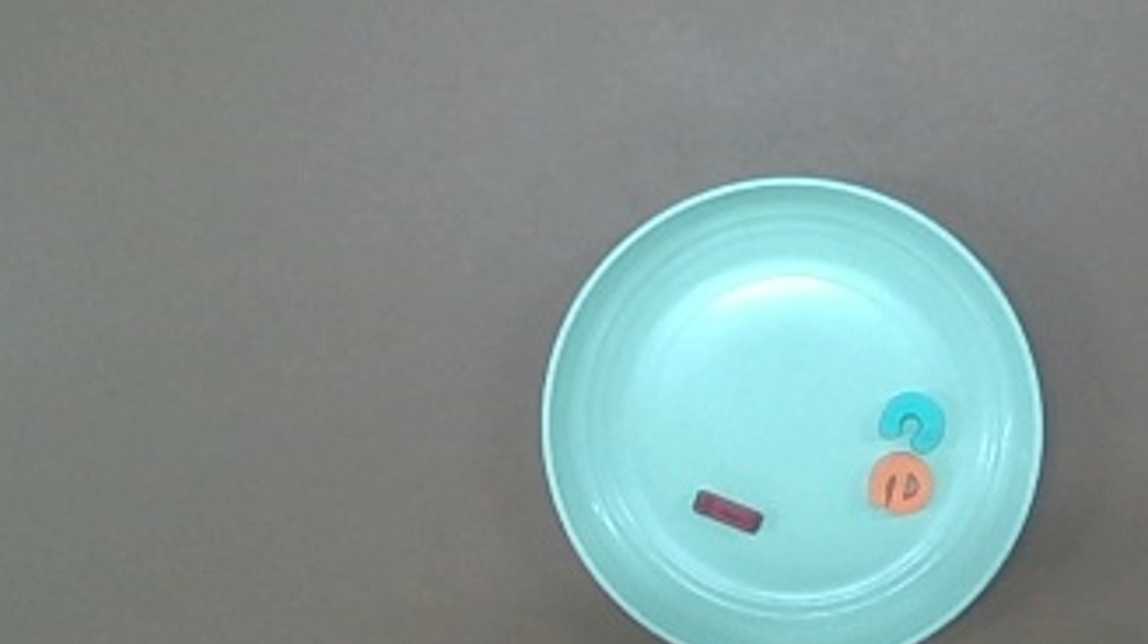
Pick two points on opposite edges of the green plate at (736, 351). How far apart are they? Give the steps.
Real size ≈ 19.7 cm
Edge pixels: (544, 427), (1041, 427)
Size in pixels = 1041 − 544 = 497 px
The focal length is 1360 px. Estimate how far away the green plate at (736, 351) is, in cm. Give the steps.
Distance = focal length × real size / size in pixels = 1360 × 19.7 / 497 = 53.9 cm
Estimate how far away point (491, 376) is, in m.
0.565
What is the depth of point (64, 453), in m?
0.575
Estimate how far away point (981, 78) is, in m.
0.547
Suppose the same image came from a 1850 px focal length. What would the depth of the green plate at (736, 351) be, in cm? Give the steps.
Distance = focal length × real size / size in pixels = 1850 × 19.7 / 497 = 73.3 cm
